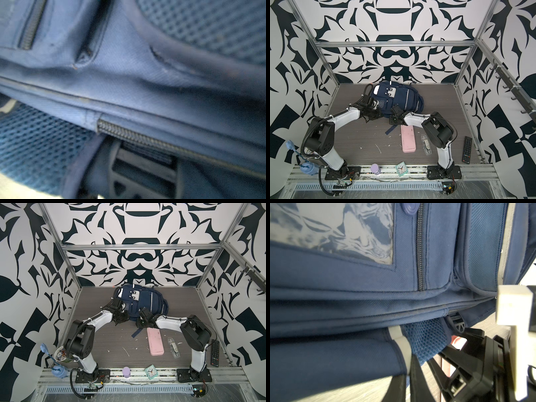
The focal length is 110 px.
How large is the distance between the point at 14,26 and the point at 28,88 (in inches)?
1.25

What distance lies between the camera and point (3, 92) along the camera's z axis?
6.4cm

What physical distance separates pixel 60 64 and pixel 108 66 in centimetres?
2.6

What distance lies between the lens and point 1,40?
0.182 ft

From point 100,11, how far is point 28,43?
41mm

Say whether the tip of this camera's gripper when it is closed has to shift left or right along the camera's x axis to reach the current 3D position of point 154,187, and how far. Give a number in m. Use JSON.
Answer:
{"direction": "right", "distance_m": 0.019}

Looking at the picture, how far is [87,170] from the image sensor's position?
2.41 inches

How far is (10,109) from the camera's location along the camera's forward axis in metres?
0.062

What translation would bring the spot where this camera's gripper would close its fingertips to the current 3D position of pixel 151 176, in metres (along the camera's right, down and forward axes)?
(0.018, -0.014, -0.036)

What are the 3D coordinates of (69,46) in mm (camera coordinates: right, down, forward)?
(-30, -24, 50)

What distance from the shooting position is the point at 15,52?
0.178ft

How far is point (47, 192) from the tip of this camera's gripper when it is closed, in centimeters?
5.4

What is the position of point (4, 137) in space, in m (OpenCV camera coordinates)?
(-0.074, 0.020, 0.057)

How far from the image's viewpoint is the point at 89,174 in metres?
0.061

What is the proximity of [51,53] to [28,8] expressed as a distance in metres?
0.027

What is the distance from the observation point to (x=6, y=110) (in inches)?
2.42

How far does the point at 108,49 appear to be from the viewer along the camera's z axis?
5.2cm

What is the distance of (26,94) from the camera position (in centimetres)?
6.1

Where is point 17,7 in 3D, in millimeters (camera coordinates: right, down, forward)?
(-63, -47, 55)

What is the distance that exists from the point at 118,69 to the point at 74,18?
0.097 feet
